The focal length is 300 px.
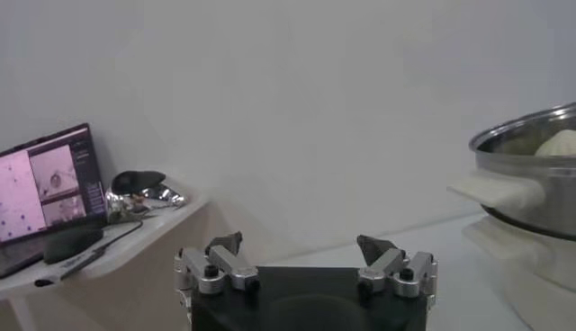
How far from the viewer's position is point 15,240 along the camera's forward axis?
81.7cm

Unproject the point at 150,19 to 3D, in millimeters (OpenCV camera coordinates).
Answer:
(-333, -366, 713)

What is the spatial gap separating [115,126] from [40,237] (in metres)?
0.368

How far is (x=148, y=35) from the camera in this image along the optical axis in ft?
2.363

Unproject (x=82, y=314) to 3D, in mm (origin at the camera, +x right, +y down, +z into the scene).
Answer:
(-597, 417, 853)

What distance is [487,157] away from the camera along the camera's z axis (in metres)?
0.300

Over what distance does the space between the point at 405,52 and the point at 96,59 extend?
0.751 metres

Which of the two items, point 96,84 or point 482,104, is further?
point 96,84

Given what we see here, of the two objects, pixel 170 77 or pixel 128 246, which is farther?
pixel 170 77

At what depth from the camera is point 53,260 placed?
0.487 meters

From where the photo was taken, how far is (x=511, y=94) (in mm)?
614

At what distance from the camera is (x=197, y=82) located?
715 millimetres

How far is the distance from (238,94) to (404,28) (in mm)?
395

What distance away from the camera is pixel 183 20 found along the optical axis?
2.300ft

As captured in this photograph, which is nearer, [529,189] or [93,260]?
[529,189]

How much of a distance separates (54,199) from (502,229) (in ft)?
3.199

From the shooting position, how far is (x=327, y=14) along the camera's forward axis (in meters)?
0.650

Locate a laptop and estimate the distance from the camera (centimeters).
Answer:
(45, 190), 79.5 centimeters
